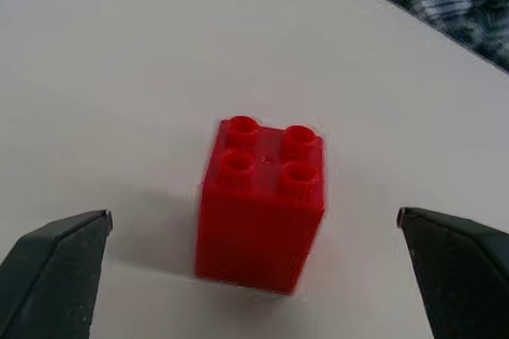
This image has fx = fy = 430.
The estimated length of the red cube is 4.9 centimeters.
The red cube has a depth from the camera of 10.7 centimeters.
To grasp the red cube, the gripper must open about 3.1 centimeters.
